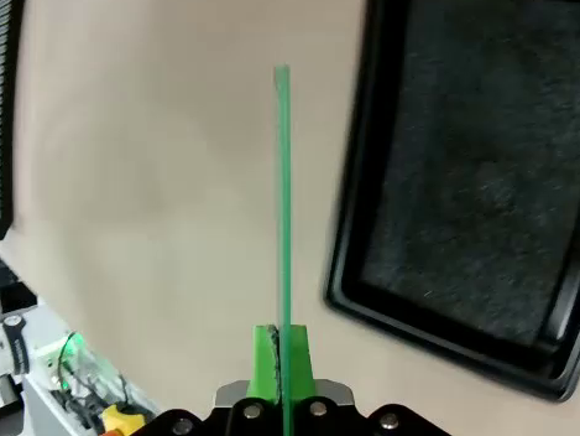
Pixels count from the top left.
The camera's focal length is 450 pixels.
Find how much deeper the spot at column 92, row 425 is than the spot at column 484, row 416 in this image. I need it in cm. Roughly is fine. Reply in plain English. It's 61 cm farther away.
How far is the spot at column 573, row 155 from where the picture was taken in cm? Roughly is fine. Reply in plain English. Approximately 17 cm.
Depth reading at the spot at column 239, row 185 in cm? Roughly is fine. Reply in plain English. It's 30 cm away.
So how far away from us is the spot at column 177, row 280 in this picture in cm? Roughly is fine. Reply in plain English. 36 cm or so.
If you stretched a string from the spot at column 239, row 185 straight to the spot at column 92, row 425, how long would it be in cm? Roughly is fine. Reply in plain English. Looks like 80 cm.
closer to camera: the spot at column 418, row 112 or the spot at column 236, row 88? Reply in plain English. the spot at column 418, row 112
What's the straight distance from the spot at column 177, row 280 over to the spot at column 484, row 416 in cm? Roughly is fine. Reply in plain English. Around 26 cm, point to point.
